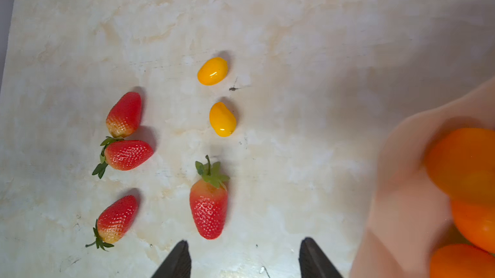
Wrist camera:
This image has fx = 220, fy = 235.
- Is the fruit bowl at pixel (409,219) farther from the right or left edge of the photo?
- Left
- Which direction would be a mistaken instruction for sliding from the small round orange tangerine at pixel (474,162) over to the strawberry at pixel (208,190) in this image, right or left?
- Right
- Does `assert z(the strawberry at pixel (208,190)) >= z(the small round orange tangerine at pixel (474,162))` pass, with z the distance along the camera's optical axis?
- Yes
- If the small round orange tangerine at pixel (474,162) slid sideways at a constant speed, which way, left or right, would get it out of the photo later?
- Left
